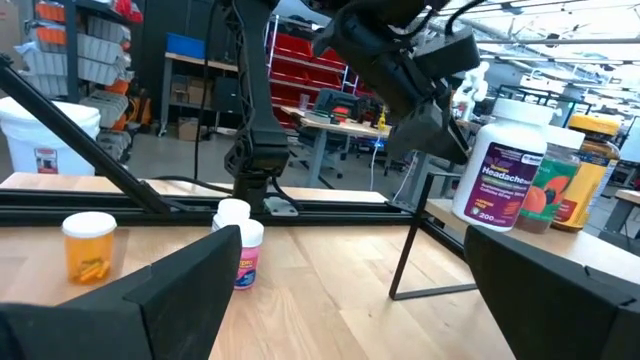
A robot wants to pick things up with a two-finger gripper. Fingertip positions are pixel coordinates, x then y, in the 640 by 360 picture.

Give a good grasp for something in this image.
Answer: [[44, 240], [134, 251]]

